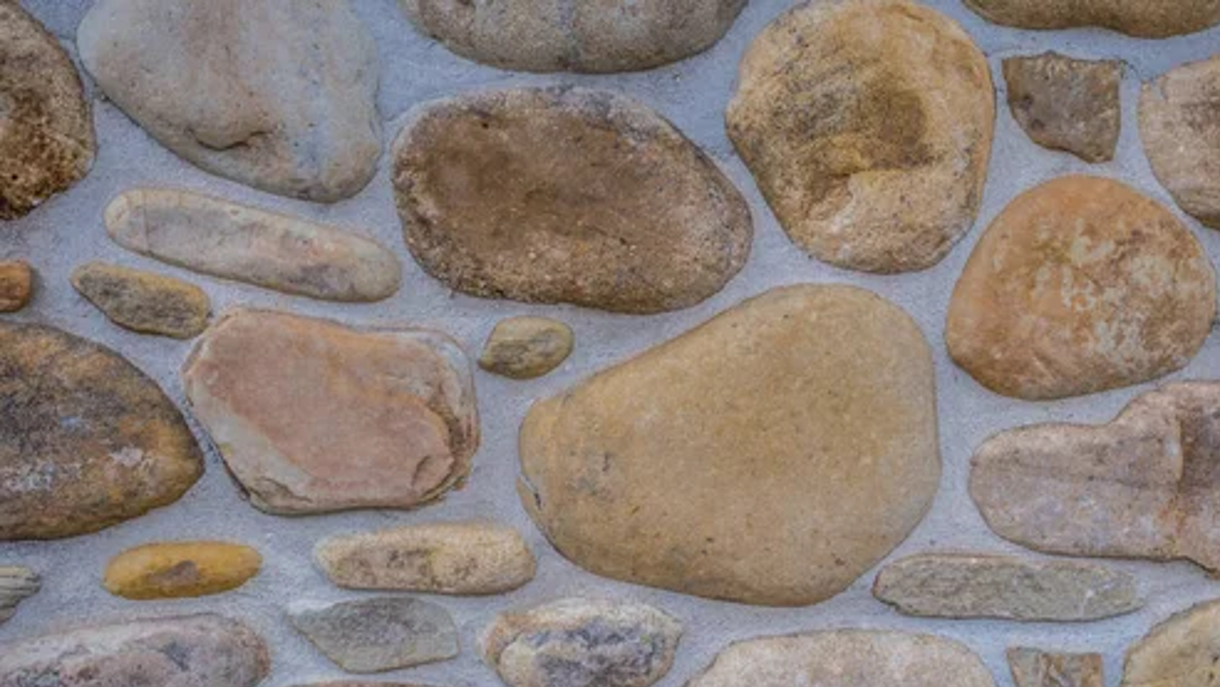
(1) In this photo, does the light colored rock @ <747, 450> lie less than 3 m from the point the shot was taken from? True or false?
Solution: true
(2) Tell me the distance from the viewpoint to pixel <1124, 174>.
Solution: 1.45 m
(3) What's the as-the-crow-flies distance from pixel <1124, 174> to the light colored rock @ <747, 450>?
Solution: 0.36 m
(4) From the camera, how far is pixel <1027, 145>?
Solution: 1.44 m
(5) From the camera, how far is pixel <1010, 336>?
Solution: 1.43 m
(6) Pixel <923, 474> — depth?
Solution: 1.43 m
(7) Pixel <923, 474> is how far from pixel <1010, 336>?
Solution: 0.12 m
